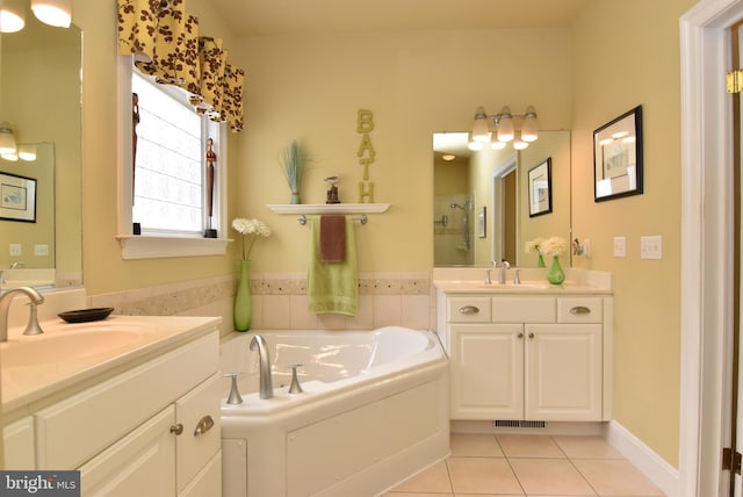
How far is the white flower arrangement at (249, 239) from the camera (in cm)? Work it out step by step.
Edges: (248, 218), (248, 260)
Real size ≈ 29.3 cm
Apparent size = 260 − 218 = 42 px
Focal length ≈ 390 px
Distance from the camera = focal length × real size / apparent size = 390 × 29.3 / 42 = 272.1 cm
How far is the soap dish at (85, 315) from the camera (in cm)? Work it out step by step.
Edges: (57, 315), (114, 309)
Real size ≈ 19.3 cm
Apparent size = √((114 − 57)² + (315 − 309)²) = 57 px
Distance from the camera = focal length × real size / apparent size = 390 × 19.3 / 57 = 132.1 cm
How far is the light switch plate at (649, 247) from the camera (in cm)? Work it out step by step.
Edges: (651, 235), (651, 259)
Real size ≈ 11.4 cm
Apparent size = 259 − 235 = 24 px
Distance from the camera = focal length × real size / apparent size = 390 × 11.4 / 24 = 185.2 cm
